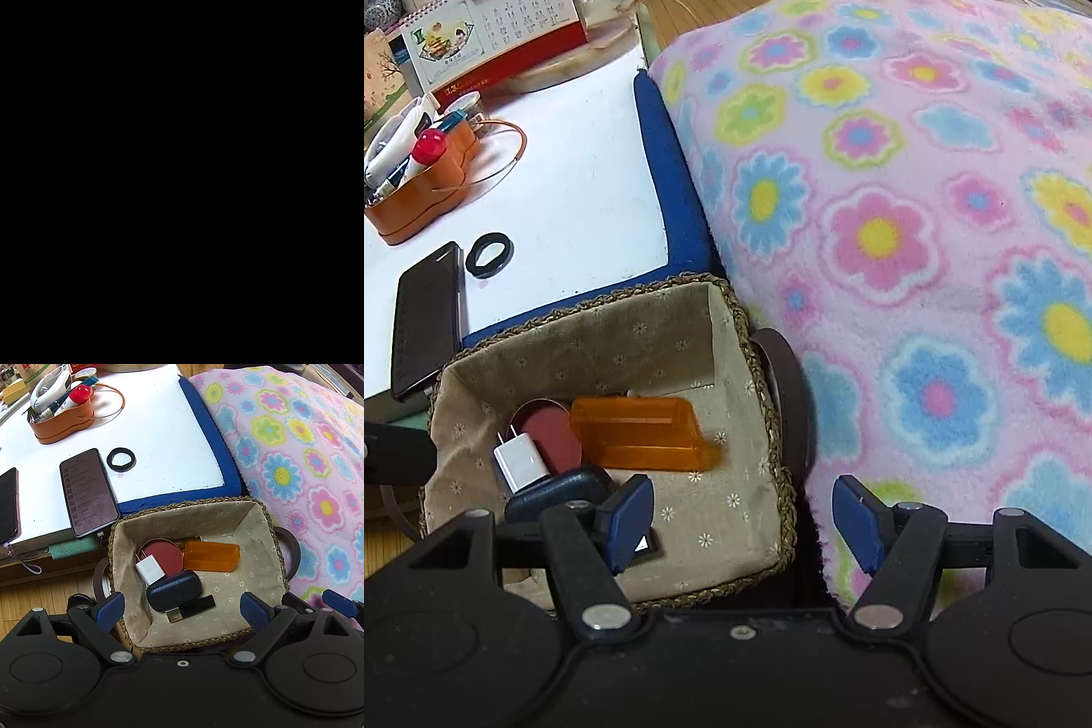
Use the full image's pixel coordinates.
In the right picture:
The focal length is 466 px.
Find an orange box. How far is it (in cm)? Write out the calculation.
Position in the image: (641, 434)
Edge pixels: (575, 433), (704, 435)
Span in pixels = sqrt((704 - 575)**2 + (435 - 433)**2) = 129 px
Actual span ~ 9.1 cm
Depth = focal length * actual span / span in pixels = 466 * 9.1 / 129 = 32.9 cm
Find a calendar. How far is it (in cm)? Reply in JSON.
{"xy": [509, 16], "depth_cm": 44.1}
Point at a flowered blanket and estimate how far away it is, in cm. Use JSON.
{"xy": [951, 239], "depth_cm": 19.7}
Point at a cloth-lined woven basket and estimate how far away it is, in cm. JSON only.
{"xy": [752, 358], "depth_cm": 25.4}
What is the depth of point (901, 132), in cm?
23.9
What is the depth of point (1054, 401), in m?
0.158
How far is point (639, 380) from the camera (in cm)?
33.7
